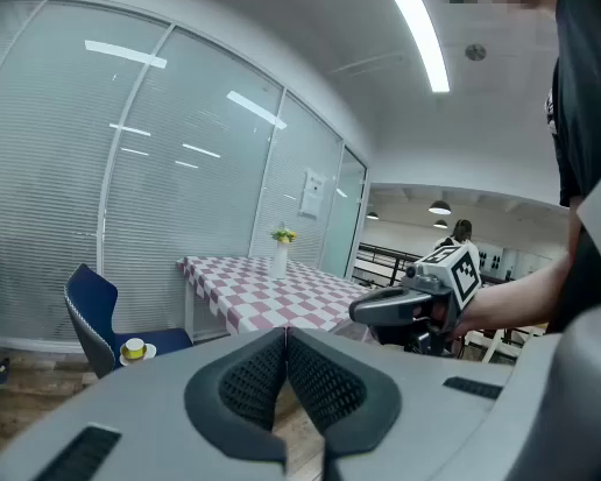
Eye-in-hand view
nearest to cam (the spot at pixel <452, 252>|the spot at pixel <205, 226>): The spot at pixel <452, 252>.
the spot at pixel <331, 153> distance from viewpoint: 223 cm.
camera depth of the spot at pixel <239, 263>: 133 cm.
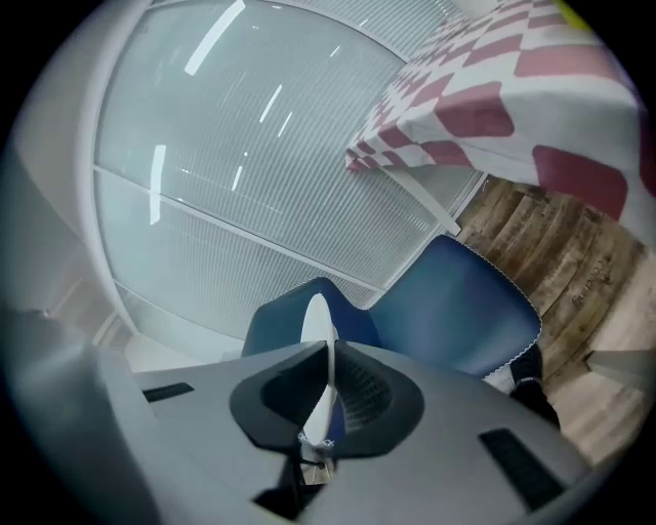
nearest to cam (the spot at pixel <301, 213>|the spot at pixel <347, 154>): The spot at pixel <347, 154>.
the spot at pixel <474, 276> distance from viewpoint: 31 cm.
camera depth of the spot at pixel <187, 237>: 75 cm.
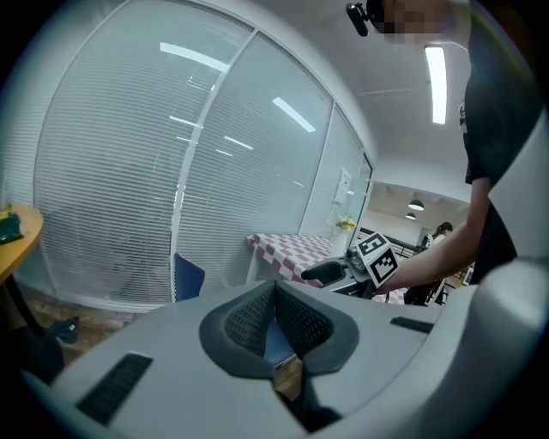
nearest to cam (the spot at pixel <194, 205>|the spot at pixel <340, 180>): The spot at pixel <194, 205>.
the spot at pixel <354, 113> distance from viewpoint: 157 cm.
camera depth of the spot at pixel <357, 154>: 193 cm.
